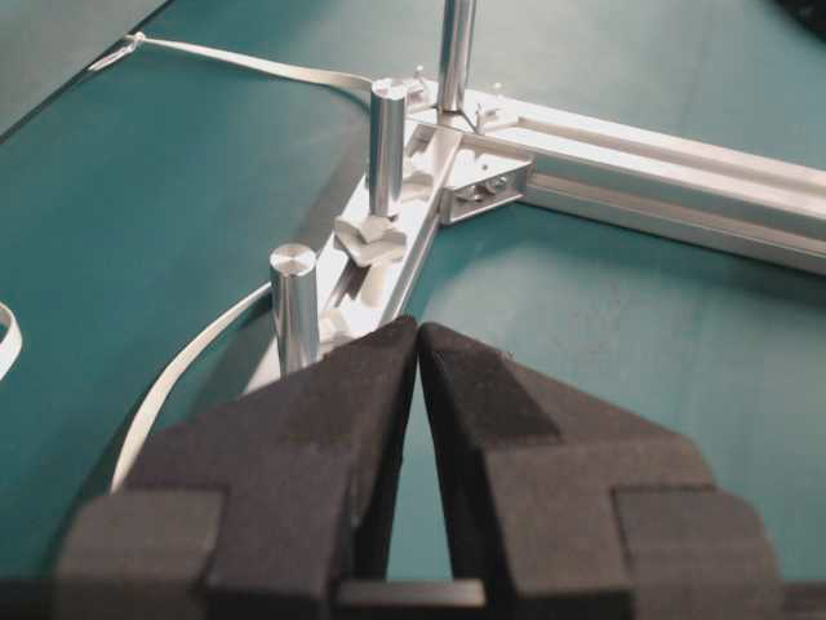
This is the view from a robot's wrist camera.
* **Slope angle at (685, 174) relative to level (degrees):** 4
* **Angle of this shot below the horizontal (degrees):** 48
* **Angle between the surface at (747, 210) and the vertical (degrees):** 14
